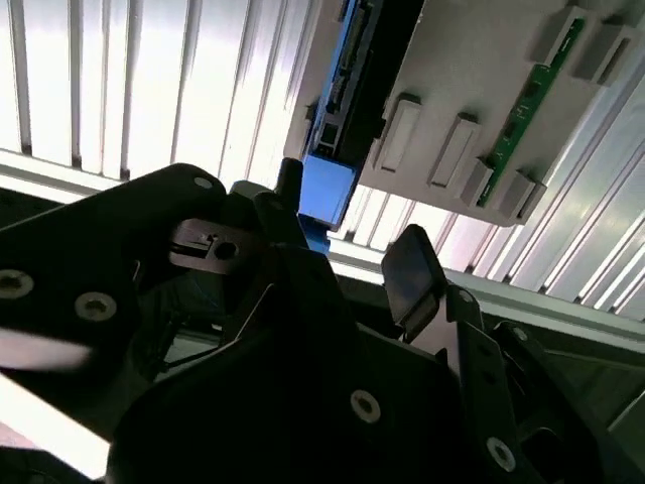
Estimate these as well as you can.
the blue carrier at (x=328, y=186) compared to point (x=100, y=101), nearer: blue carrier at (x=328, y=186)
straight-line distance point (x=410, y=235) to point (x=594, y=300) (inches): 13.4
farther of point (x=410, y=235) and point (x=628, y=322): point (x=628, y=322)
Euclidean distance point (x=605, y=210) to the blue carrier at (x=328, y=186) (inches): 11.7
